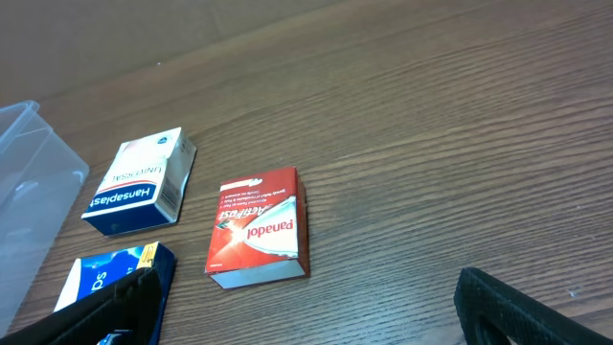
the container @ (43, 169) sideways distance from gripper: Left 279 mm
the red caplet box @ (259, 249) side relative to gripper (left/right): Left
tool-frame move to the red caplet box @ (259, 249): Left 32 mm; down 70 mm; forward 104 mm
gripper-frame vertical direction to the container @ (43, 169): Down
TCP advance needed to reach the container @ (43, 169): 225 mm
